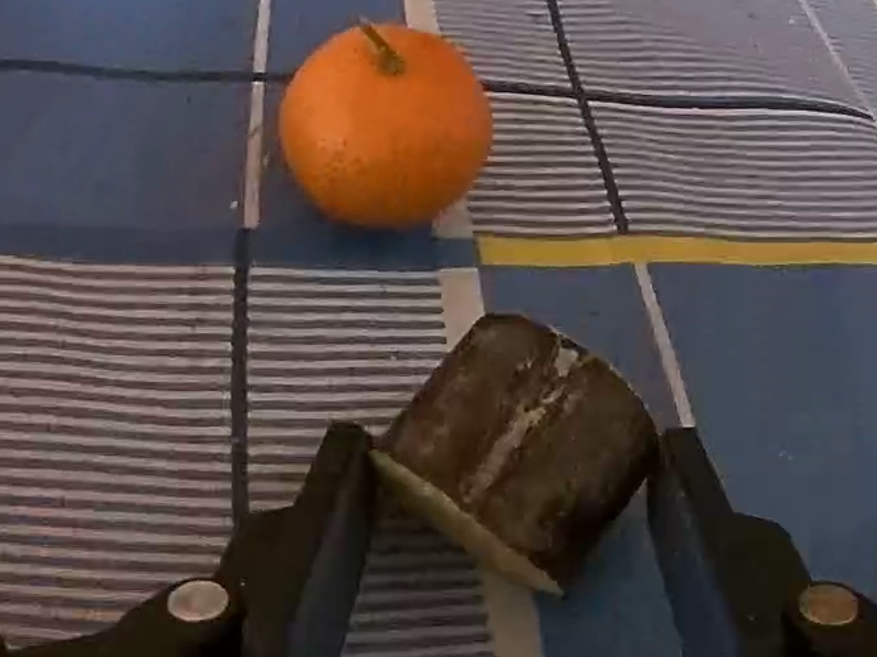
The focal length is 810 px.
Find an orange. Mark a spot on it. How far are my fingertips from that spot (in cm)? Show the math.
Where the fingertips would meet: pixel (505, 445), depth ~ 13.1 cm
Orange: pixel (387, 128), depth ~ 13.6 cm
Ahead = object depth - fingertip depth = 13.6 - 13.1 = 0.5 cm
Right of the fingertips ~ -2.0 cm
Down from the fingertips ~ -5.3 cm
Straight-line distance = sqrt(ahead**2 + right**2 + down**2) = sqrt(0.5**2 + (-2.0)**2 + (-5.3)**2) = 5.7 cm
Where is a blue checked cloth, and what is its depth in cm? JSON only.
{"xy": [780, 55], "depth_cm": 22.6}
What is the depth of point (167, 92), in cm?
16.5
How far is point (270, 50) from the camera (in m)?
0.18
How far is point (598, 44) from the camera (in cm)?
21.1
